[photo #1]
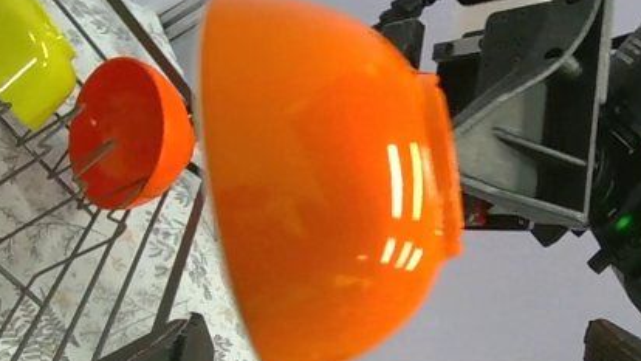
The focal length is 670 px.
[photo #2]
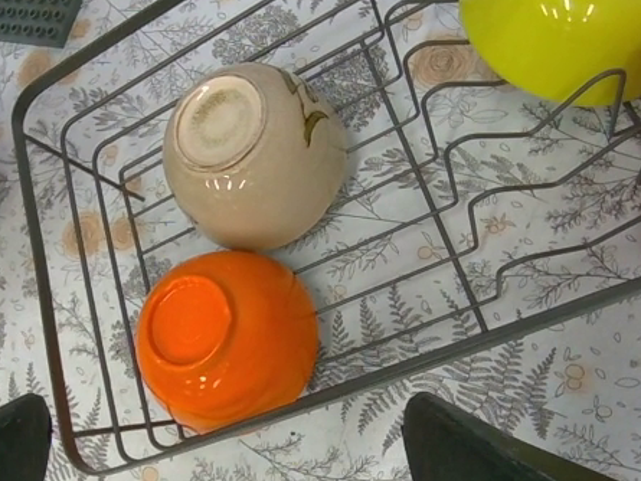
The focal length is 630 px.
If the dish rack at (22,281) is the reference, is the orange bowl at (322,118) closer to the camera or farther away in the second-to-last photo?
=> Closer
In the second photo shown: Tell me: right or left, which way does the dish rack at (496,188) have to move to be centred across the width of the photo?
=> Left
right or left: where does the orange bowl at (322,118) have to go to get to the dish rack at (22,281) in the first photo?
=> Left
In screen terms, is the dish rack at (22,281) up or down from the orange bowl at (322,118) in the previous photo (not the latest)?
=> Down
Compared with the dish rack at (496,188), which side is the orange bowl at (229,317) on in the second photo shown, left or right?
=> Left
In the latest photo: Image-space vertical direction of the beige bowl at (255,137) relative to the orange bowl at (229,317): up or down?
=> Up
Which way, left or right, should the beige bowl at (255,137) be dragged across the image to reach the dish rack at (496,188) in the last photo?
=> Right
